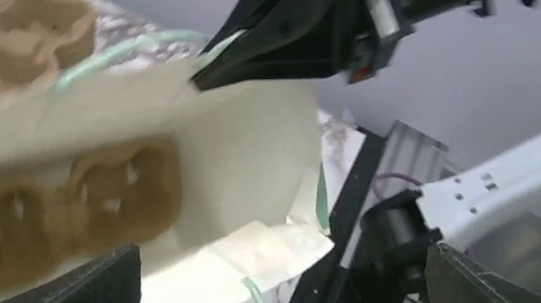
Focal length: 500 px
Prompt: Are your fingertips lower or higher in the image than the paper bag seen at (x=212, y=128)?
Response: Lower.

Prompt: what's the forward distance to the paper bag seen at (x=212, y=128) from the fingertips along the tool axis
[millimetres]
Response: Approx. 165 mm.

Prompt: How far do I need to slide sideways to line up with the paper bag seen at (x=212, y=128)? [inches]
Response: Left by 2.2 in.

